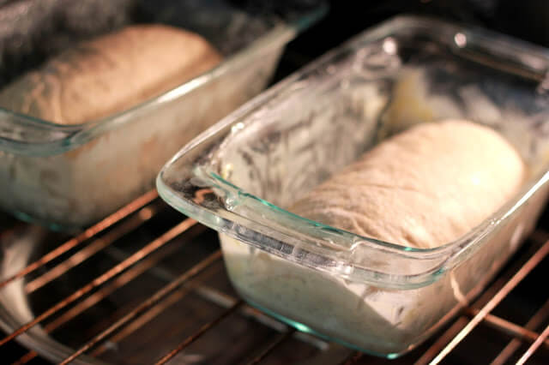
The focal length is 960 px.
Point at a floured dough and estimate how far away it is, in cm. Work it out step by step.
Pixel: (420, 185)
Edges: (292, 211), (521, 161)
Size in the image = √((521 - 292)² + (211 - 161)²) = 234 px
Real size ≈ 11.5 cm
Distance = focal length · real size / size in the image = 960 · 11.5 / 234 = 47.2 cm
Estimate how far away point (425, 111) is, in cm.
54.3
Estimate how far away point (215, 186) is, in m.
0.417
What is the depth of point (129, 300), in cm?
52.0
